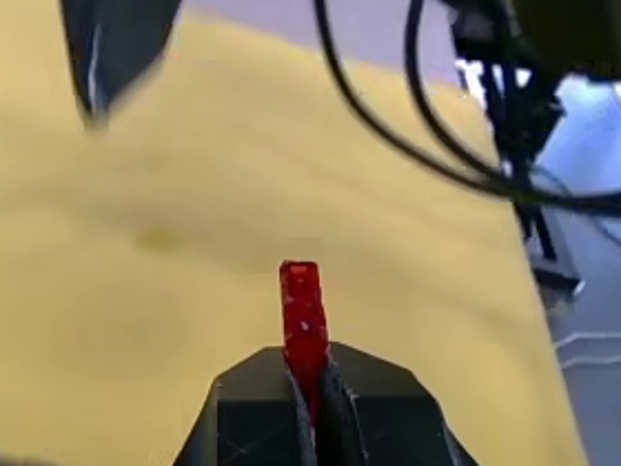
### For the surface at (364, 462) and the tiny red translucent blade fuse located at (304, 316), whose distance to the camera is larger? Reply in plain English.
The more distant is the tiny red translucent blade fuse located at (304, 316).

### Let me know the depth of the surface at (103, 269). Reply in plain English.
About 30.9 cm from the camera.

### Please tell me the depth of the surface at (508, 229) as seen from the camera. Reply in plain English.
42.3 cm, roughly.

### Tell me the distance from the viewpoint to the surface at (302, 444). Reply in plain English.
Somewhere near 7.0 cm.

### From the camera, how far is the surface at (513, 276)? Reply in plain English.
I'd say 39.5 cm.

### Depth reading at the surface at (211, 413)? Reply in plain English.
The camera is 7.4 cm from the surface at (211, 413).

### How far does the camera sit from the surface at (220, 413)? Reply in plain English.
Approximately 7.3 cm.

